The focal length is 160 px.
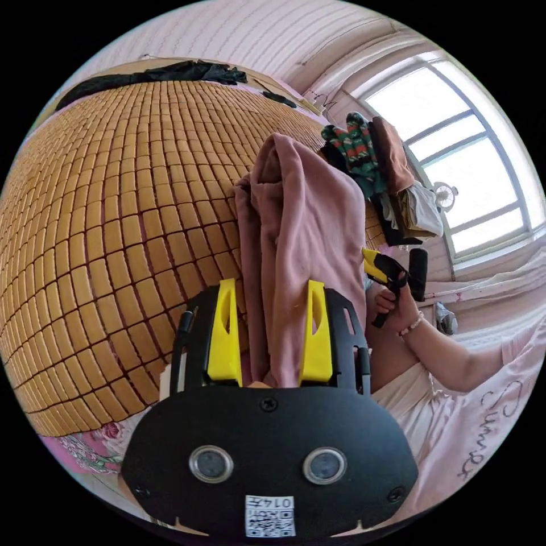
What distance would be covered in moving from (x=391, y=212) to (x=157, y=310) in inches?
29.60

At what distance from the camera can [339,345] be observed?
7.2 centimetres

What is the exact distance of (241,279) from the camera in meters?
0.163

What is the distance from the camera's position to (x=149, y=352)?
0.099 meters

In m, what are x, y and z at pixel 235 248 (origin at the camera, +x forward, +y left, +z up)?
(0.166, 0.042, 0.033)

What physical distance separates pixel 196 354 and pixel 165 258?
3.92 inches

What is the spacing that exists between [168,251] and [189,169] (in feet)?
0.357

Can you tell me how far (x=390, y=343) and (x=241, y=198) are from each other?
0.409m

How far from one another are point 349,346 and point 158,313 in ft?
0.460

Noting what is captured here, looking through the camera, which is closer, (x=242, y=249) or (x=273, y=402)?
(x=273, y=402)

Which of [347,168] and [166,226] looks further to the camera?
[347,168]

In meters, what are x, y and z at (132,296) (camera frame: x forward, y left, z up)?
(0.101, 0.119, -0.014)

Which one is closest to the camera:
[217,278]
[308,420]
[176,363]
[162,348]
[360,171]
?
[308,420]

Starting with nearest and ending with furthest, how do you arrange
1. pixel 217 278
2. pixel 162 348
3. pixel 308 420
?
pixel 308 420
pixel 162 348
pixel 217 278

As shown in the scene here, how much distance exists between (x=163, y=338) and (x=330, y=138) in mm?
673

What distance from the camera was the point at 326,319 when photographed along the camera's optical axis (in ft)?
0.282

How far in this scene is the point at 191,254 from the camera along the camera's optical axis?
138mm

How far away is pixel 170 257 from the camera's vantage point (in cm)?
12.6

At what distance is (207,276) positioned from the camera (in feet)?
0.470

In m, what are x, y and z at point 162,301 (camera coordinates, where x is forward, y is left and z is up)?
(0.115, 0.095, -0.018)

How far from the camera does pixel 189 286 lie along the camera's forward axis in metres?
0.131

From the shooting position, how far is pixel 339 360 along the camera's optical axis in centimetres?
6.6

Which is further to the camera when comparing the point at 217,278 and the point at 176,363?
the point at 217,278
